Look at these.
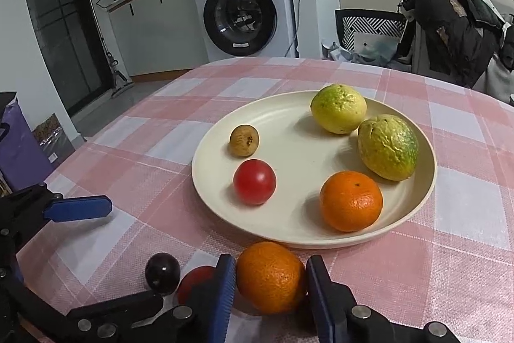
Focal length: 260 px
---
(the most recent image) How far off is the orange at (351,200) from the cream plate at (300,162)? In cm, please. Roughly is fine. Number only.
8
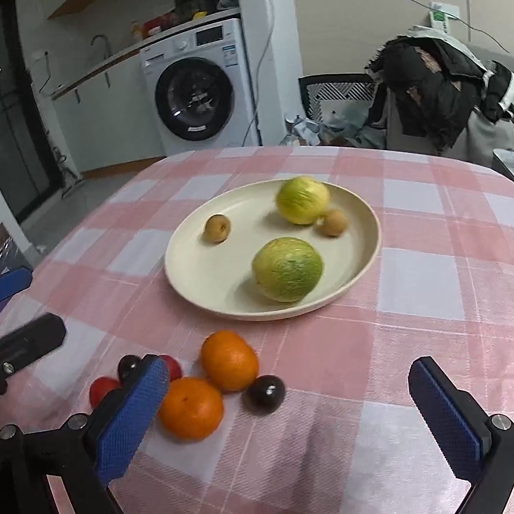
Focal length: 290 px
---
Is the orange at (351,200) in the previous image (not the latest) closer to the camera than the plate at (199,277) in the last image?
yes
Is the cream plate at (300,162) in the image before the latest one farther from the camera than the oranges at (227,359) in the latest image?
yes
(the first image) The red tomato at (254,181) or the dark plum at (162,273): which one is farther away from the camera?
red tomato
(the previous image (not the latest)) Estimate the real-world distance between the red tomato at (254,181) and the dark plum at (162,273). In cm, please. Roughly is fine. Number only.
8
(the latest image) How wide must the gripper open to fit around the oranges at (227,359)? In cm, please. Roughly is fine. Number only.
4
